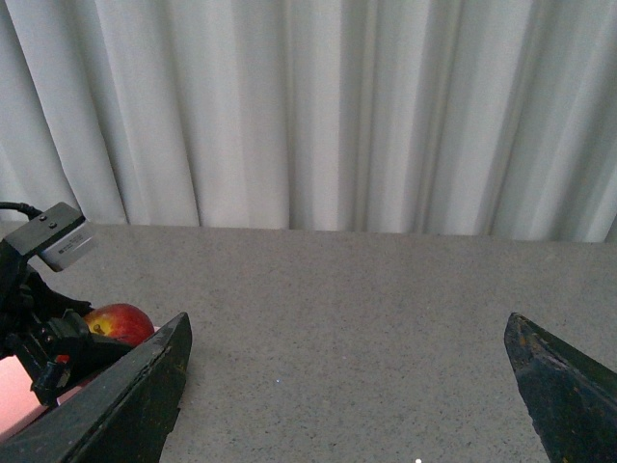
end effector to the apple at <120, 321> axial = 19.2 cm.
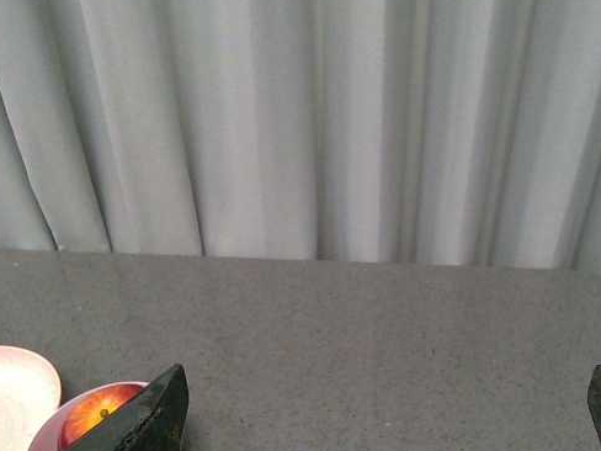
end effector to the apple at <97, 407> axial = 20.4 cm.
